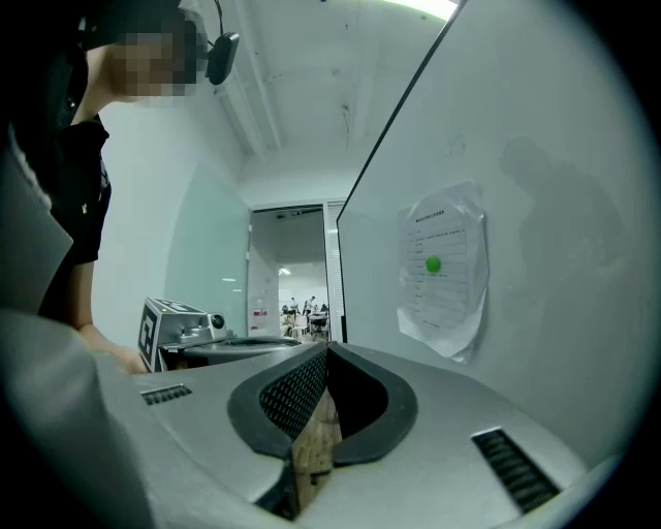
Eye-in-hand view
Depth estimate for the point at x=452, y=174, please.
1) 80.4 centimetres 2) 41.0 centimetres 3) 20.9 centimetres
3
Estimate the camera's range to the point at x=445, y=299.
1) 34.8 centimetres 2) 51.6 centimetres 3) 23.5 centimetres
3
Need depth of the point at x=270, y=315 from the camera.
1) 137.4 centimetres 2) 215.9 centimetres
2
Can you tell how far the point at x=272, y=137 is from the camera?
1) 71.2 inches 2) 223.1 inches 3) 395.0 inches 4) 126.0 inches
1
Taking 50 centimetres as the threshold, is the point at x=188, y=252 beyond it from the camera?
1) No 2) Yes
2
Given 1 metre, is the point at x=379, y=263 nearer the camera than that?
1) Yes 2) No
1
